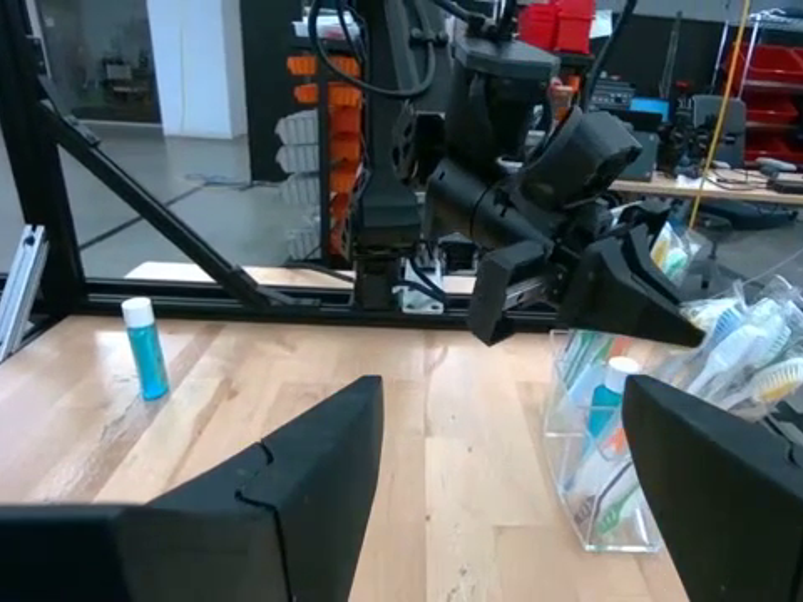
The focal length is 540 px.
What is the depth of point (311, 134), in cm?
251.1
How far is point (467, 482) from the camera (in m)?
0.418
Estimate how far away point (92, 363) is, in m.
0.536
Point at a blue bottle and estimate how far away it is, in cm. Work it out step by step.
Pixel: (138, 311)
Edges: (134, 297), (157, 397)
Apparent size = √((157 - 134)² + (397 - 297)²) = 103 px
Actual size ≈ 9.4 cm
Depth = focal length · actual size / apparent size = 540 · 9.4 / 103 = 49.3 cm
